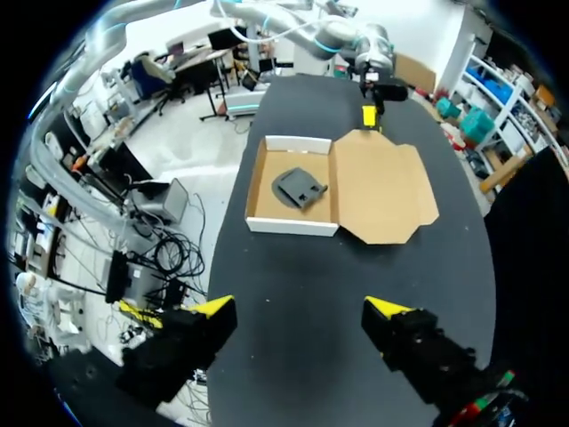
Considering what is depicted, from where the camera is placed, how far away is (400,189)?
29.6cm

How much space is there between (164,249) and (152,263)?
125mm

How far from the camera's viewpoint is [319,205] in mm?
338

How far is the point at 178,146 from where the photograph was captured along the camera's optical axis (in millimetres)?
1467

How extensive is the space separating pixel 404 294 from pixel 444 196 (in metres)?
0.293

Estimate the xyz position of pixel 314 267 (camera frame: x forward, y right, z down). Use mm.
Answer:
(295, 28, 63)

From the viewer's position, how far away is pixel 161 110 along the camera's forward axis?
1.862 m

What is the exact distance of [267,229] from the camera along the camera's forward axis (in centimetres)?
30.1

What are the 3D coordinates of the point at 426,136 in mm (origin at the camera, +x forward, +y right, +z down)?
(468, 443, -315)

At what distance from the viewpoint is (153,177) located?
4.321ft

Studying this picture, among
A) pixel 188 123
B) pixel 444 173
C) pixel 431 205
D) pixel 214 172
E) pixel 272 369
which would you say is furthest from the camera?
pixel 188 123

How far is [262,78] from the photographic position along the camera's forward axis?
1.358 m

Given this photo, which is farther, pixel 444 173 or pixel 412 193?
pixel 444 173

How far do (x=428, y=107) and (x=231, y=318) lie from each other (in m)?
3.379

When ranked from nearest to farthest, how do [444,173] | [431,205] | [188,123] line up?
[431,205] < [444,173] < [188,123]

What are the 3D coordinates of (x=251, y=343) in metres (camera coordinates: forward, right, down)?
(0.244, -0.072, 0.179)

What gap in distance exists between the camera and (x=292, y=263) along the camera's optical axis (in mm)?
297

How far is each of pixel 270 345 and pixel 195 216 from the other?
103.8 cm

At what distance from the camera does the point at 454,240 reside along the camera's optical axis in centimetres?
32.0

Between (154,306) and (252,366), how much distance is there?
2.999 ft

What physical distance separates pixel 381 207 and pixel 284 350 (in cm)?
27.7

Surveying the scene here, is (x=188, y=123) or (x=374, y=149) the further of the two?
(x=188, y=123)

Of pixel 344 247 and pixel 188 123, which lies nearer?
pixel 344 247
